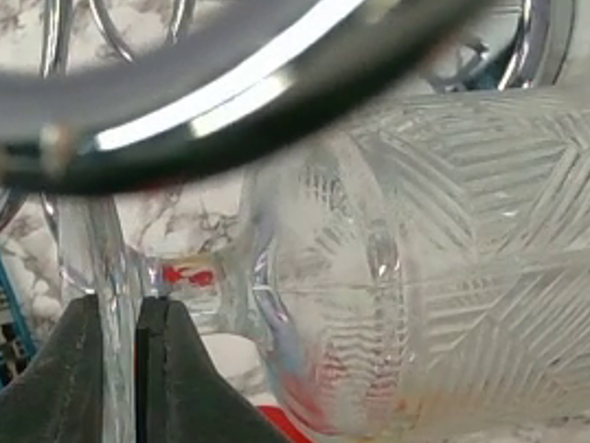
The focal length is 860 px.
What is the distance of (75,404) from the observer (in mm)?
95

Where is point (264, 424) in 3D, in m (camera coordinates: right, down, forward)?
(-0.003, 0.021, 0.091)

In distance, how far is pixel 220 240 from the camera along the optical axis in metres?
0.480

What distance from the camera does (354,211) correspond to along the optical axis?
0.151m

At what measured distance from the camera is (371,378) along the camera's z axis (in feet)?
0.495

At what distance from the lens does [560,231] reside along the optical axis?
0.532 feet

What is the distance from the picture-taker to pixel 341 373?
15.1 cm

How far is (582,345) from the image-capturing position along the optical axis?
16.5 cm

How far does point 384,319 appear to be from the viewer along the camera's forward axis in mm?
150

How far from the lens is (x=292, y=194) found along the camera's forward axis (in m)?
0.154
